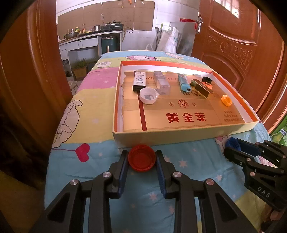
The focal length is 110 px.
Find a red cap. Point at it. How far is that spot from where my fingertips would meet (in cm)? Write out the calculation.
Where the fingertips would meet: at (142, 153), depth ≈ 13.1 cm
Red cap: at (141, 157), depth ≈ 11.7 cm
Forward = object depth - fingertip depth = 11.7 - 13.1 = -1.4 cm
Right of the fingertips ≈ -0.1 cm
Down from the fingertips ≈ 0.1 cm
Total distance = √(forward² + right² + down²) = √((-1.4)² + (-0.1)² + 0.1²) = 1.4 cm
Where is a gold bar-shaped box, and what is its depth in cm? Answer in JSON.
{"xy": [202, 88], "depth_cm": 20.4}
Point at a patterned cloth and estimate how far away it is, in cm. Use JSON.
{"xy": [188, 161], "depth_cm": 12.5}
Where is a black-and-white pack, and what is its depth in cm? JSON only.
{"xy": [139, 80], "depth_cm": 21.0}
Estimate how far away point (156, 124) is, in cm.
15.8
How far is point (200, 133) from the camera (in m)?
0.13
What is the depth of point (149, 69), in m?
0.27
